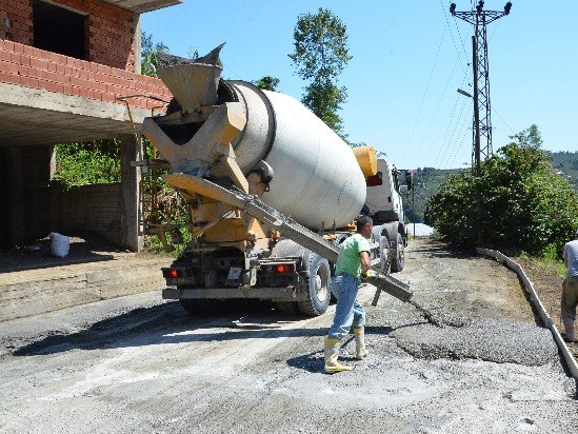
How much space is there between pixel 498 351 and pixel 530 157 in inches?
615

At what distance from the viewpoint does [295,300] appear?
8584 millimetres

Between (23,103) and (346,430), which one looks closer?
(346,430)

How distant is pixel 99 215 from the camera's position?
16.5 m

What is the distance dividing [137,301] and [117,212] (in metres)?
5.42

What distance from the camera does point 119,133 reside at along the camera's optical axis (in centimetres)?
1527

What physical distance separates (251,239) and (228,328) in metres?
1.35

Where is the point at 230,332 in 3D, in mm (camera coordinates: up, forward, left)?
(-1632, 8200, 832)

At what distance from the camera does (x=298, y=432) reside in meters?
4.47

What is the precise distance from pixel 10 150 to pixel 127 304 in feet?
30.3

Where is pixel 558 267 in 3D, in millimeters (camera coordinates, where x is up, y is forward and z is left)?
(-1532, 17414, -8254)

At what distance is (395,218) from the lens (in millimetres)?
15653

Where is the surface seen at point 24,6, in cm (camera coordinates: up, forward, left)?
(470, 1314, 591)

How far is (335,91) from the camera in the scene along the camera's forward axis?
40.4m

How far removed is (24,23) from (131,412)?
11.1 meters

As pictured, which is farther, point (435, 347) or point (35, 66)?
point (35, 66)

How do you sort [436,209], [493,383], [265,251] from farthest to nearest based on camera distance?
[436,209] > [265,251] > [493,383]

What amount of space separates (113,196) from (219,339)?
31.7 ft

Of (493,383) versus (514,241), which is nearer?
(493,383)

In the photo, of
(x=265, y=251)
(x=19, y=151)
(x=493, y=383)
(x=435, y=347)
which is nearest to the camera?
(x=493, y=383)

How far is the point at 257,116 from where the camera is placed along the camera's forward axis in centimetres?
839

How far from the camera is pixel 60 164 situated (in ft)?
63.7

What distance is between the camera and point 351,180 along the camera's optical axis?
36.6 ft
